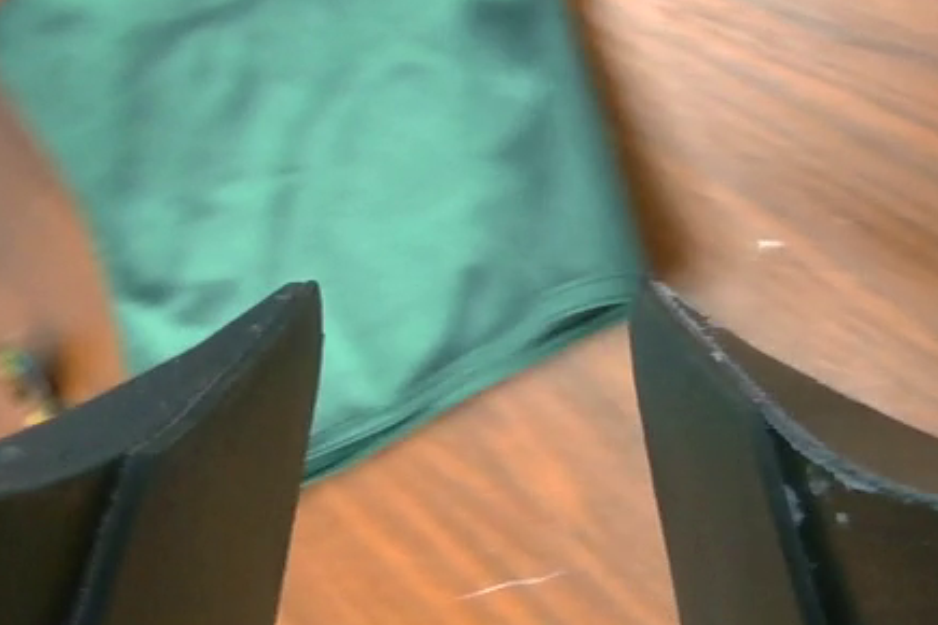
- How far should the end effector advance along its axis to be level with the cloth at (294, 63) (inches)?
- Along the gripper's pointing direction, the cloth lies ahead of the fingertips by 6.0 inches.
- how far left-right is the cloth relative to the hand
I need it in inches.
- For the fingers to line up with the cloth, the hand should shift 2.6 inches to the left.
